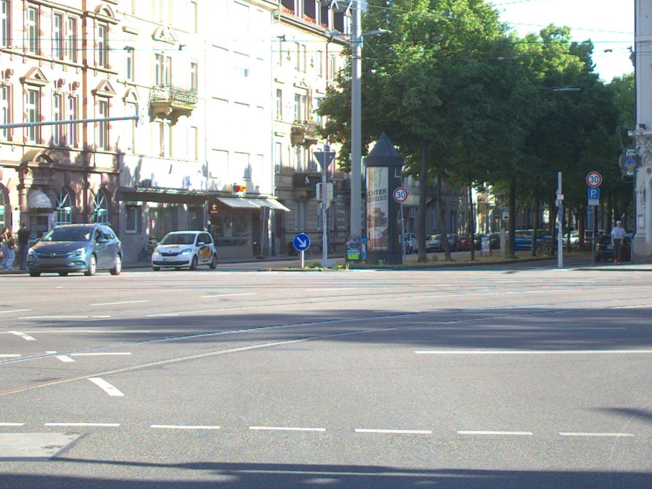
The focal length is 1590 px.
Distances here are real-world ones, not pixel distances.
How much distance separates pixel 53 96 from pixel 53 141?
6.83 ft

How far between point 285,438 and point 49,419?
5.96 ft

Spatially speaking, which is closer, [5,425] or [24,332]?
[5,425]

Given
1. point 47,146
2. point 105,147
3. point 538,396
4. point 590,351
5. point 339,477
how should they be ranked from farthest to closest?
point 105,147
point 47,146
point 590,351
point 538,396
point 339,477

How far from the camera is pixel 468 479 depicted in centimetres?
908

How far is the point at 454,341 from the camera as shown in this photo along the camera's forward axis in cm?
1844

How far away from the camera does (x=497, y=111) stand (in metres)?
68.8

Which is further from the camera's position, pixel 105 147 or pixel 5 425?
pixel 105 147

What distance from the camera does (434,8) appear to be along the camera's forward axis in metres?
68.3

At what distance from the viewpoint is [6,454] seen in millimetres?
9575

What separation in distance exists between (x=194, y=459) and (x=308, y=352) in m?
7.22

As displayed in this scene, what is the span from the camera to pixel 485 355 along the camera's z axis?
16.9 meters

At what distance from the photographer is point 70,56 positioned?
233 ft

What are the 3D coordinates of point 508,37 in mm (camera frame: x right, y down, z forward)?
(8039, -9055, 69865)

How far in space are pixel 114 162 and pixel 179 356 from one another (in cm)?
5913

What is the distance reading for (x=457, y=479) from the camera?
29.7 ft

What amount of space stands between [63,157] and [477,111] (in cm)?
1813

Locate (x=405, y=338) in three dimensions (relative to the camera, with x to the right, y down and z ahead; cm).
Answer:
(93, 110, 1871)

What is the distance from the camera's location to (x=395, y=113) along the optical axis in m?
68.4

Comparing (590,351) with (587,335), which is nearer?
(590,351)

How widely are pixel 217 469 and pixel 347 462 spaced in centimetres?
82

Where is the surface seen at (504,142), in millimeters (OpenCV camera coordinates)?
(7930, -4506, 70771)

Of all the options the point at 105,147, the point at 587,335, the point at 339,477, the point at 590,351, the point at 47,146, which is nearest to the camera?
the point at 339,477
